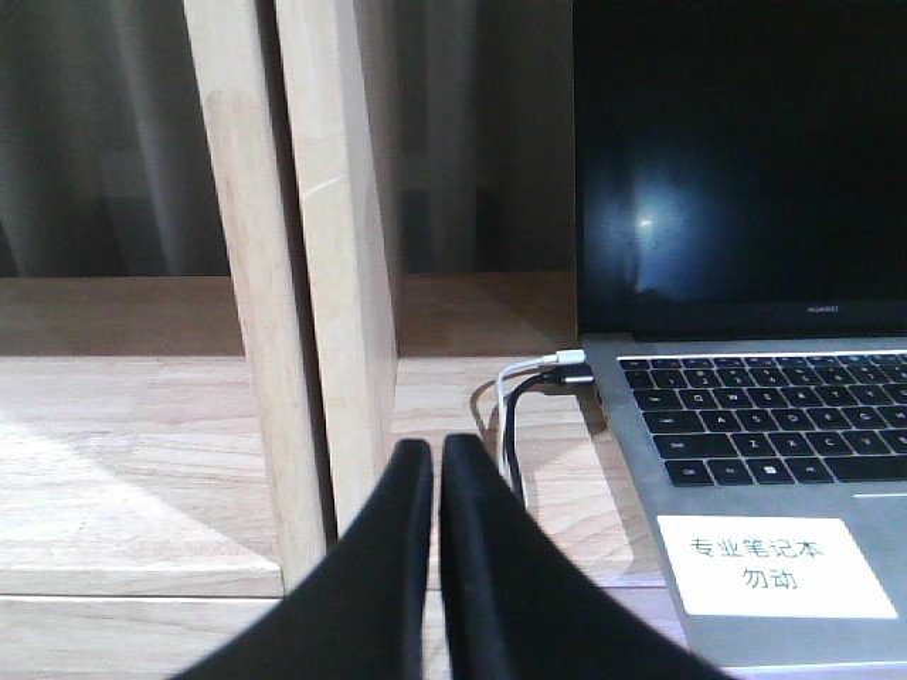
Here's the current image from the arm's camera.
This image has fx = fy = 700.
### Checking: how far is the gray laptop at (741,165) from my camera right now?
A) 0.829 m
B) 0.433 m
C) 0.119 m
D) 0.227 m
B) 0.433 m

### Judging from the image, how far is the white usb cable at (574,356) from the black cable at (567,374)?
0.020 m

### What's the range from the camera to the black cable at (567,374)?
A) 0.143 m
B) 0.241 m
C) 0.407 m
C) 0.407 m

